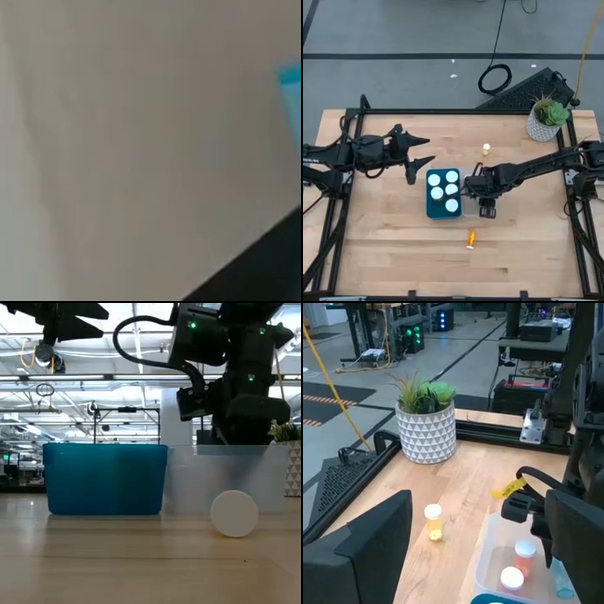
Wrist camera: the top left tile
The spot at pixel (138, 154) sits 13.2 centimeters from the camera.
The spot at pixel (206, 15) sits 12.2 centimeters from the camera.
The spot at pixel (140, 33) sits 12.6 centimeters from the camera.
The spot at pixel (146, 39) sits 12.6 centimeters from the camera.
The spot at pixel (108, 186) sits 13.5 centimeters from the camera.
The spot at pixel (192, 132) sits 12.8 centimeters from the camera.
